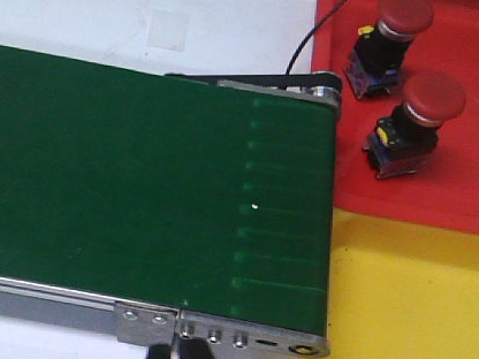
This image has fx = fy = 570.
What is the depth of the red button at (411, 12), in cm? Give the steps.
Actual size ≈ 3.6 cm
Edge pixels: (379, 12), (432, 12)
Size in pixels = 432 - 379 = 53 px
Depth = focal length × actual size / size in pixels = 570 × 3.6 / 53 = 38.7 cm
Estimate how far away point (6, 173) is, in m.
0.32
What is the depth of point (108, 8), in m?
0.47
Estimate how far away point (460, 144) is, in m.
0.43
